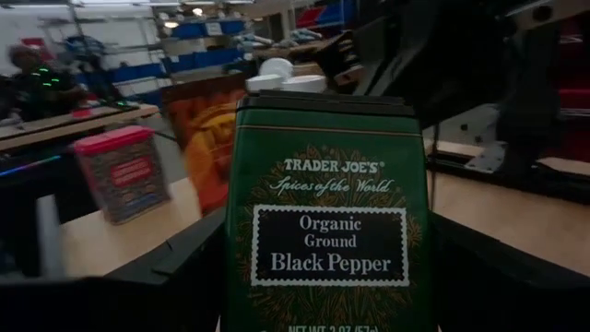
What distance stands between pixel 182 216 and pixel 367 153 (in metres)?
0.252

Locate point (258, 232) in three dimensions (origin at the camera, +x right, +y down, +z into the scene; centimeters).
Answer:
(-1.0, 1.7, 8.1)

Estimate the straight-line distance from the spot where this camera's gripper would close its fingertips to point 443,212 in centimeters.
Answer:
46.7

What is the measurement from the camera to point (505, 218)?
469mm

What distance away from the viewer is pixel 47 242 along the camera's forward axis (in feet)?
0.736

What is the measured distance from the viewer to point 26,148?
199.3cm

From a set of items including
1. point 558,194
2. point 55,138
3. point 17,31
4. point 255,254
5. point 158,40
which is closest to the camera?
point 255,254

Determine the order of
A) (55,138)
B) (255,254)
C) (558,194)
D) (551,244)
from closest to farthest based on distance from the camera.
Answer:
(255,254) < (551,244) < (558,194) < (55,138)

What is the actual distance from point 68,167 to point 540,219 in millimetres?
2176

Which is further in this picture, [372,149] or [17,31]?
[17,31]

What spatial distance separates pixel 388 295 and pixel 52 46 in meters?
5.211

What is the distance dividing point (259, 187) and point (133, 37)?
208.05 inches

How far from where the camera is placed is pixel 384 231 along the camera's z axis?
0.084m

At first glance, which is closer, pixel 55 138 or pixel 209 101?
pixel 209 101

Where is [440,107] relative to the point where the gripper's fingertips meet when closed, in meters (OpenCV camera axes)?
(0.063, -0.050, 0.041)

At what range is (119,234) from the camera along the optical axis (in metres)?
0.277

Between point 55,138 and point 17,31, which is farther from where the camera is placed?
point 17,31

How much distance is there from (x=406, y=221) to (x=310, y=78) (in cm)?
24.1

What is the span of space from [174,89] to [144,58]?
16.444 ft

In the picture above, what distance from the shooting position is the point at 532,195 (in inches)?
20.37

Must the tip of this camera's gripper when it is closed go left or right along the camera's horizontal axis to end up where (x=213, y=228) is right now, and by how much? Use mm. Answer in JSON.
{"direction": "left", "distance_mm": 34}

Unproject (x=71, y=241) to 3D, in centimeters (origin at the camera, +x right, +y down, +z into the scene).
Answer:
(-20.9, 6.7, 27.4)

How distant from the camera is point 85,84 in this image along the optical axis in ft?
8.420

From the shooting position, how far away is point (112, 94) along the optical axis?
255.5 centimetres

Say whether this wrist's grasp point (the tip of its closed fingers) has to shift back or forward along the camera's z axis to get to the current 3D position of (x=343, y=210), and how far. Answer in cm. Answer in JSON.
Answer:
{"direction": "back", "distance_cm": 2.5}

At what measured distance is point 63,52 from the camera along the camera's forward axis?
387.6 centimetres

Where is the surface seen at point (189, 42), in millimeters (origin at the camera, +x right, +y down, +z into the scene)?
(-1697, -1987, 4683)
